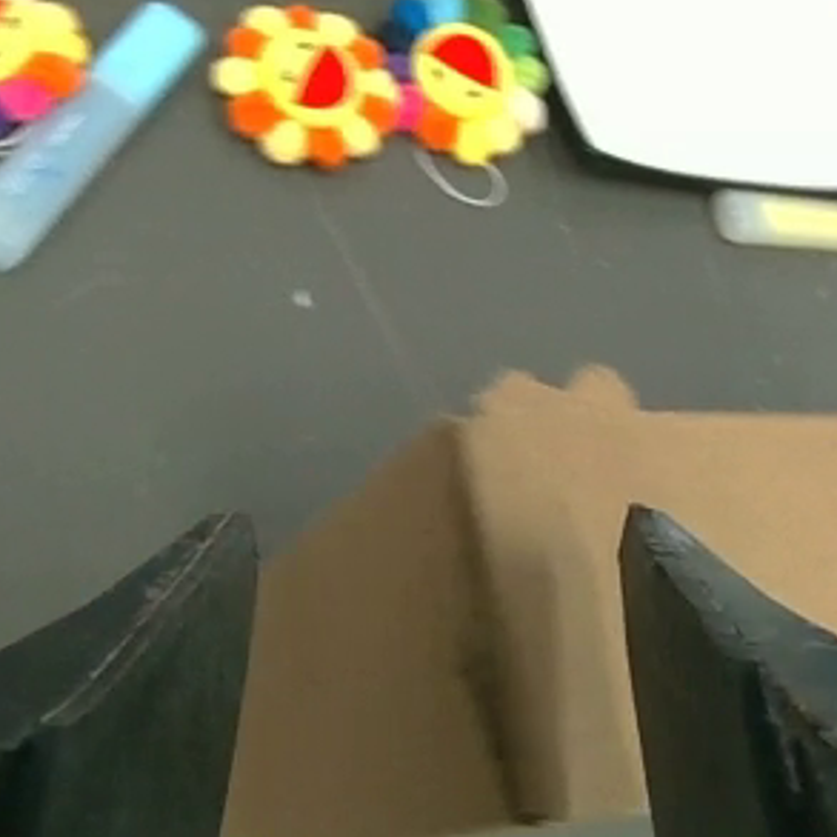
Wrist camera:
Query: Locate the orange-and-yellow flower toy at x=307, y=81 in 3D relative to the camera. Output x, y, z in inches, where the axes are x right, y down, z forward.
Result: -1.7, -4.4, 15.7
